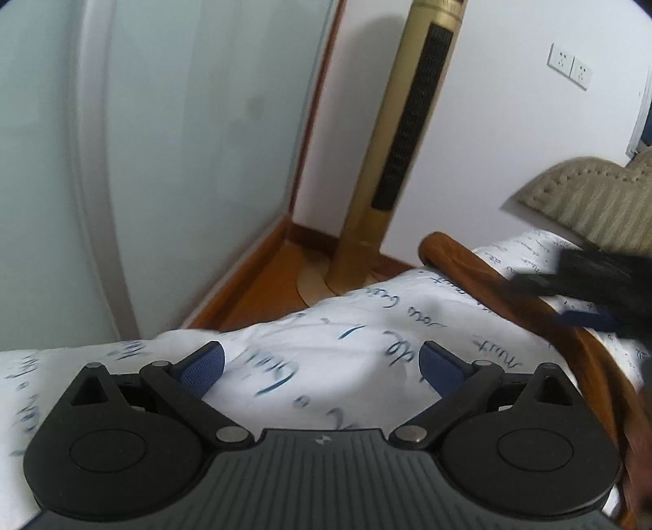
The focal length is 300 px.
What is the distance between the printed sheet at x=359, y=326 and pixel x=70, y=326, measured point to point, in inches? 14.4in
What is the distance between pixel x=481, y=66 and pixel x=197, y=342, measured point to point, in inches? 39.9in
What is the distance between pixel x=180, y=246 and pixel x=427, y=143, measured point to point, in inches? 31.0in
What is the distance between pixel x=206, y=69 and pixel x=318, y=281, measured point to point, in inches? 31.2in
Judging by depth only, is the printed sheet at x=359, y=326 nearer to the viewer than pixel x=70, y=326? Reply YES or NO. YES
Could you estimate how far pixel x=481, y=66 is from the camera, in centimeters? 67.9cm
